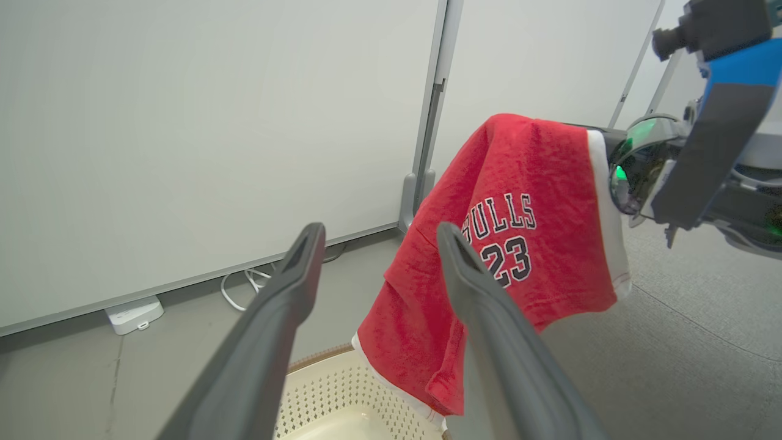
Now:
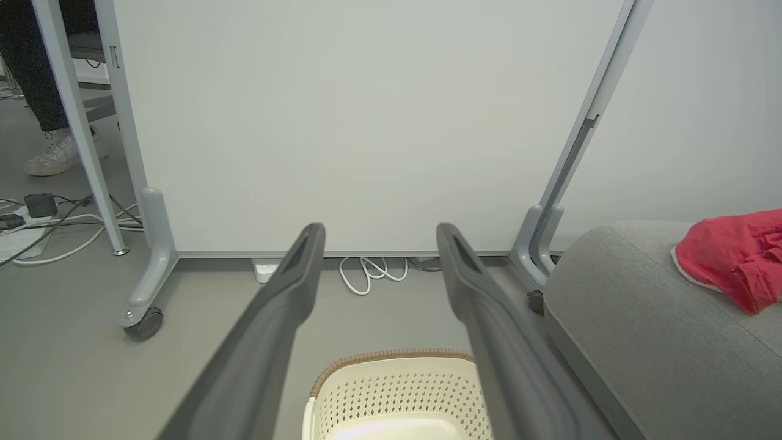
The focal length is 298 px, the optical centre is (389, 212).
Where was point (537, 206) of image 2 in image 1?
[411, 174]
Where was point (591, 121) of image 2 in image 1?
[440, 85]
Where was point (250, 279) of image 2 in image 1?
[108, 334]
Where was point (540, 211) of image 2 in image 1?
[415, 178]
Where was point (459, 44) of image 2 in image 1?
[284, 18]
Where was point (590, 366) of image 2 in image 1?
hidden
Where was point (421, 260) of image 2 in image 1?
hidden
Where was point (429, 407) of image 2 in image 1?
[339, 405]
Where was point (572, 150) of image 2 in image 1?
[429, 115]
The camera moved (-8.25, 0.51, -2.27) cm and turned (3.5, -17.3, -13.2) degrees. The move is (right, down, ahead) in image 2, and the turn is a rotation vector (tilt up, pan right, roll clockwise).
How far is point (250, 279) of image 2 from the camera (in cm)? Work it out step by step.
Match in image 1: (108, 334)
Lens distortion: too large to triangulate
Depth ~ 76.6 cm
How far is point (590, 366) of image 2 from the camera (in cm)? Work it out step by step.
Match in image 1: hidden, so can't triangulate
Depth ~ 54.5 cm
